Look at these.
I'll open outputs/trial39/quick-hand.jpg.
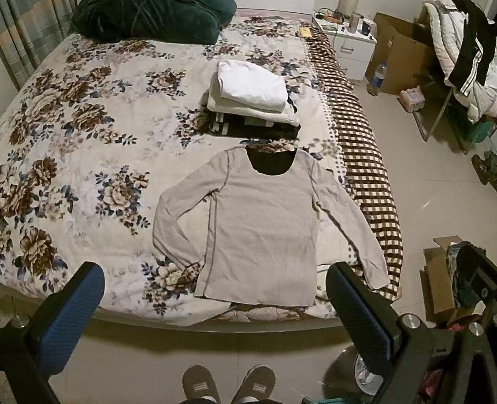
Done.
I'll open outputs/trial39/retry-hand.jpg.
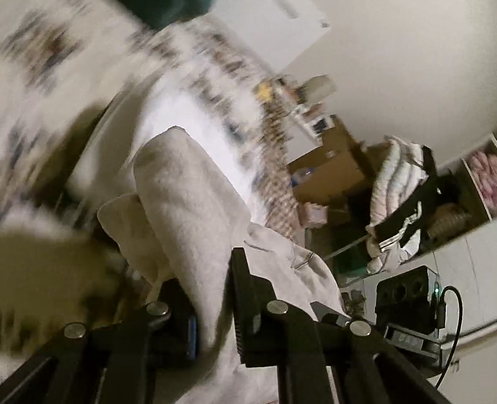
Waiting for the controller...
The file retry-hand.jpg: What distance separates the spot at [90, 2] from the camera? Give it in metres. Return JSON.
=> {"answer_m": 0.51}
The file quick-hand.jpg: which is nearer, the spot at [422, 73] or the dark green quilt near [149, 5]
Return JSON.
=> {"answer": "dark green quilt near [149, 5]"}
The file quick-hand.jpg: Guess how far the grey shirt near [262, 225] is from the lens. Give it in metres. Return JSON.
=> {"answer_m": 0.73}
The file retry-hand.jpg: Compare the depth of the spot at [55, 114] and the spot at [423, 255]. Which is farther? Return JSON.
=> {"answer": "spot at [423, 255]"}
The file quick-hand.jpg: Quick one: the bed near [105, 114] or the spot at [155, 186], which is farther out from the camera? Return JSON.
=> {"answer": "bed near [105, 114]"}
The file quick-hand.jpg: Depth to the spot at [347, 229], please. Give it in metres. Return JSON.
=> {"answer_m": 0.73}
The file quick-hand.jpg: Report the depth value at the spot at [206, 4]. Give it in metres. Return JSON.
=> {"answer_m": 1.13}
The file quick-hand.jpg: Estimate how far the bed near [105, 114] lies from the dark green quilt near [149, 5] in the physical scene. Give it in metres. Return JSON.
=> {"answer_m": 0.73}
